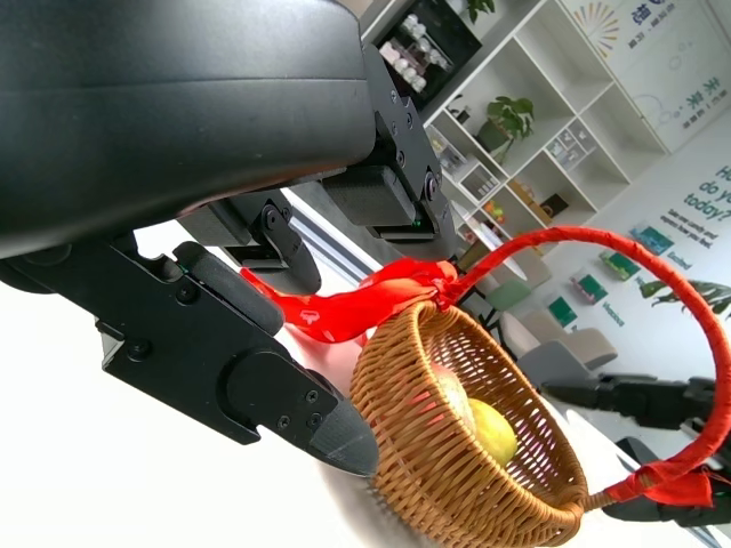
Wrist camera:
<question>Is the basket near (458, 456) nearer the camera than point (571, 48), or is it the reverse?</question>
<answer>basket near (458, 456)</answer>
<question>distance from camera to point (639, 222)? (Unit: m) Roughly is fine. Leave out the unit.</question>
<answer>3.4</answer>
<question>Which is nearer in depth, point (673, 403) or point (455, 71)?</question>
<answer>point (673, 403)</answer>
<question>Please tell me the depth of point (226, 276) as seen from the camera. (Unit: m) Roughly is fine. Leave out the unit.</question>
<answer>0.1</answer>
